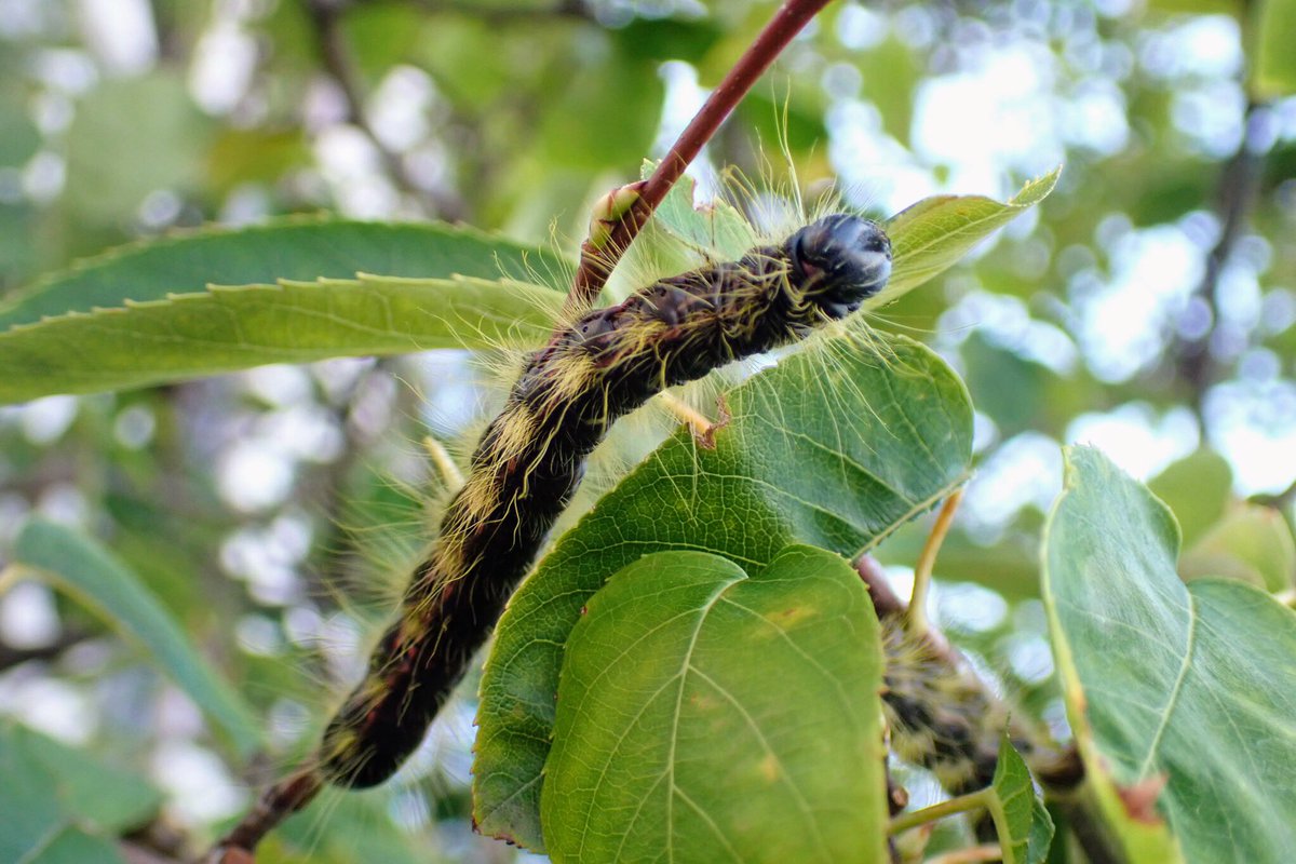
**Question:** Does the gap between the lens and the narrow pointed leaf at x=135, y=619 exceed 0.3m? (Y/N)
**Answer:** N.

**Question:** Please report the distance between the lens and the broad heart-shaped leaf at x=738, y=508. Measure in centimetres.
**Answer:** 9.9cm.

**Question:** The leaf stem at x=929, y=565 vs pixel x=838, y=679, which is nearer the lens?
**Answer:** Pixel x=838, y=679.

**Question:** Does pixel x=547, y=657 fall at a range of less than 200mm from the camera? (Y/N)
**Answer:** Y.

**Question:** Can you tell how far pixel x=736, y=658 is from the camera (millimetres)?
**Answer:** 87mm.

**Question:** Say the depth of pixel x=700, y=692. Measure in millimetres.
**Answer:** 87mm.

